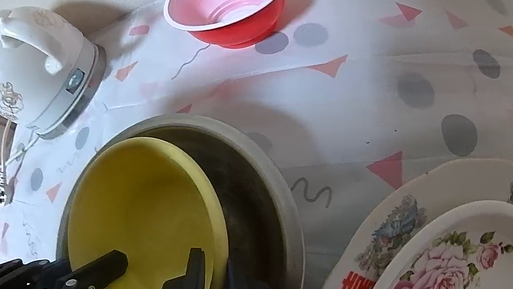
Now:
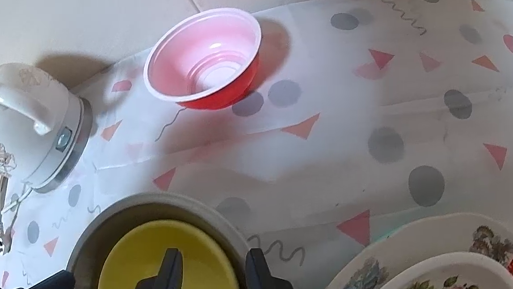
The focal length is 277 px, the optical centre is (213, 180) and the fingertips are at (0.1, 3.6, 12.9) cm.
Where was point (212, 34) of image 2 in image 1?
out of view
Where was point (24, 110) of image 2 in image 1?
[37, 43]
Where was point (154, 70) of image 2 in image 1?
[175, 6]
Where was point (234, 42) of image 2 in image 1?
out of view
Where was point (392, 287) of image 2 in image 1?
[427, 235]
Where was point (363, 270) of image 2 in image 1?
[401, 209]
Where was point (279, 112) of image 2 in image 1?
[305, 52]
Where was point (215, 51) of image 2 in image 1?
out of view
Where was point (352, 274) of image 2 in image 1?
[389, 212]
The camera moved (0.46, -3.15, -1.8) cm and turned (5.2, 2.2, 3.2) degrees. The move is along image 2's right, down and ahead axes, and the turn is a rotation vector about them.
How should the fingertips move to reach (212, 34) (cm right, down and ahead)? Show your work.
In image 1: out of view, so can't triangulate
Estimated depth: about 25.6 cm
Right of the camera: about -0.1 cm
Down from the camera: about -14.9 cm
Offset = (right, down, depth) - fingertips = (-0.1, -14.9, 25.6) - (0.1, 3.6, 12.9) = (-0.2, -18.5, 12.7) cm
If I closed now, would that point be between the fingertips? no
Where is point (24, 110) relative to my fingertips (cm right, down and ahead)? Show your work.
In image 1: (37, 43)
Lens distortion: too large to triangulate
Estimated depth: about 21.1 cm
Right of the camera: about -17.9 cm
Down from the camera: about -6.6 cm
Offset = (right, down, depth) - fingertips = (-17.9, -6.6, 21.1) - (0.1, 3.6, 12.9) = (-18.0, -10.2, 8.2) cm
If I closed now, would that point be between the fingertips? no
